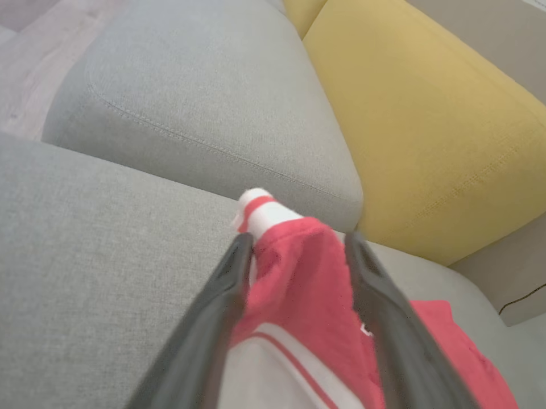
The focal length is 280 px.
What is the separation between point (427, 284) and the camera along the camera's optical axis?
439 millimetres

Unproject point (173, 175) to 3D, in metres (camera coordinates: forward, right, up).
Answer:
(0.424, -0.146, 0.043)

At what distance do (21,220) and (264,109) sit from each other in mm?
411

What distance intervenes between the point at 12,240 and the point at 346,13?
1195 mm

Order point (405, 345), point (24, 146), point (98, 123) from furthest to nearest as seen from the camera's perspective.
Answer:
point (98, 123) → point (24, 146) → point (405, 345)

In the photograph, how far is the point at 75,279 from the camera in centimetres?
18.6

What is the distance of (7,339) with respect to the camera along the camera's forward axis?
14.9 cm

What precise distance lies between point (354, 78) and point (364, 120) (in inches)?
7.41

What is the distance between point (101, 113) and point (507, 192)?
2.255ft

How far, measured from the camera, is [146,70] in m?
0.427

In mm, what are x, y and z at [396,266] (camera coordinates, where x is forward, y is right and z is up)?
(429, 199, -99)

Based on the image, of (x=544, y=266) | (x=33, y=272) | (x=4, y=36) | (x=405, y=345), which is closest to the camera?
(x=405, y=345)

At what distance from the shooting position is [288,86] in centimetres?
65.9

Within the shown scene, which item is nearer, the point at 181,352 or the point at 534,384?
the point at 181,352

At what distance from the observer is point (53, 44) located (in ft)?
2.896

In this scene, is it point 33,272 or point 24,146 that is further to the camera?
point 24,146

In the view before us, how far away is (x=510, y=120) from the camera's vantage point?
45.7cm

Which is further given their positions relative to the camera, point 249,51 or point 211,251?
point 249,51

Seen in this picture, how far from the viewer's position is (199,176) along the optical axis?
43.5 cm

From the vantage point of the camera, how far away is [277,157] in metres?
0.485

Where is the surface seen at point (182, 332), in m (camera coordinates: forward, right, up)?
(0.067, -0.022, -0.031)

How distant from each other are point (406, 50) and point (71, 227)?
81.5cm

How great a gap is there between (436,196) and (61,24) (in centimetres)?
124.7
